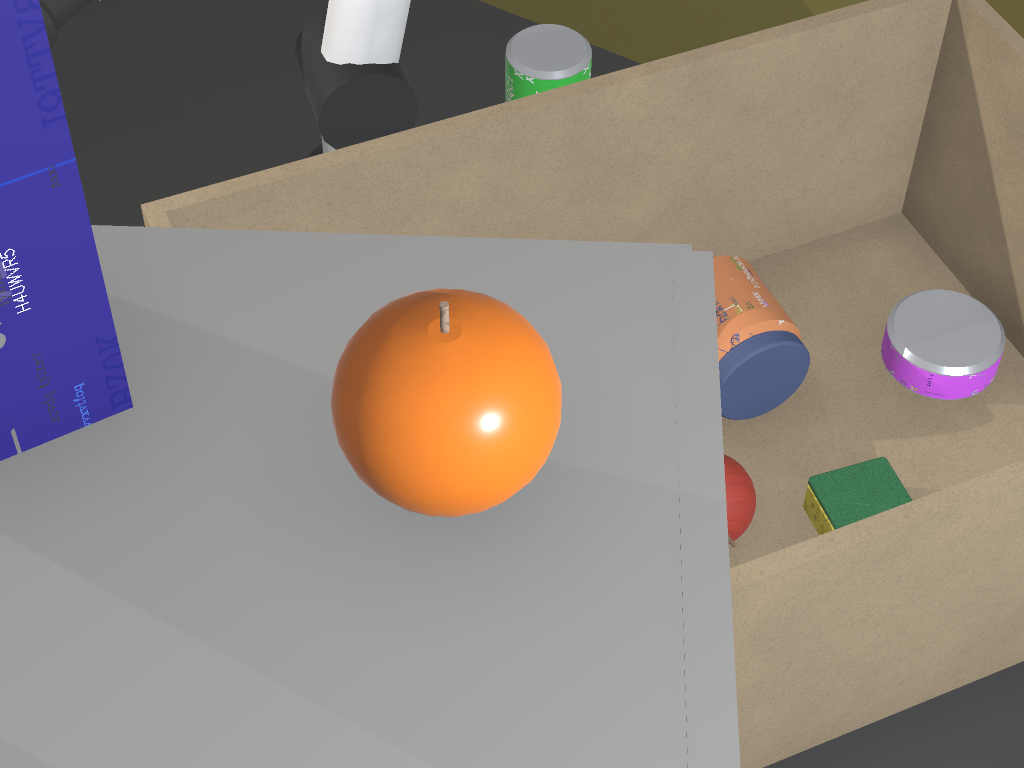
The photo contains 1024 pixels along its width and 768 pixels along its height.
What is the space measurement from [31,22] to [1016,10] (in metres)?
1.262

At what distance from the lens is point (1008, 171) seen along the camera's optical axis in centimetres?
126.9

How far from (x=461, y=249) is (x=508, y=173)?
2.050 ft

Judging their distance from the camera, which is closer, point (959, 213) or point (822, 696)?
point (822, 696)

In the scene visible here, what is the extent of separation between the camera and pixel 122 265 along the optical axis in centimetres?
58.4

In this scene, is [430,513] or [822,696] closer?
[430,513]

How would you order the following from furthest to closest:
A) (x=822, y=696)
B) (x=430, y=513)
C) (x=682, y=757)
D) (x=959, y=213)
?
(x=959, y=213), (x=822, y=696), (x=430, y=513), (x=682, y=757)

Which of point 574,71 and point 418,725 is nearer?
point 418,725

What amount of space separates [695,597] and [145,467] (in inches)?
6.53

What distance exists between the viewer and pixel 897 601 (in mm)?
1015

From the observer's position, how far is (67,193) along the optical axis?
474mm

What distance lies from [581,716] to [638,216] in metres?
0.849

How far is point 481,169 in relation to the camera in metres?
1.194

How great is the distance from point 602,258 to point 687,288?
0.030 metres

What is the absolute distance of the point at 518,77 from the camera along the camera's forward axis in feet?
4.467

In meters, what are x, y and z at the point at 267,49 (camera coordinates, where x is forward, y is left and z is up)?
(1.557, 0.213, 0.291)

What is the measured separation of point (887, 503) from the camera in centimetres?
119.2

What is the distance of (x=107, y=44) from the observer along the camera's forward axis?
5.116ft

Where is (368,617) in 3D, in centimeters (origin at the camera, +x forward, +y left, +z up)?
(49.5, 4.0, -6.5)

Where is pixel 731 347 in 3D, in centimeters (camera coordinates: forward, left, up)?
(123.1, -15.1, 2.5)

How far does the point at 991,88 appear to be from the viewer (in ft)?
4.125

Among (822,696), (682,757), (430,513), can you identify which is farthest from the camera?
(822,696)
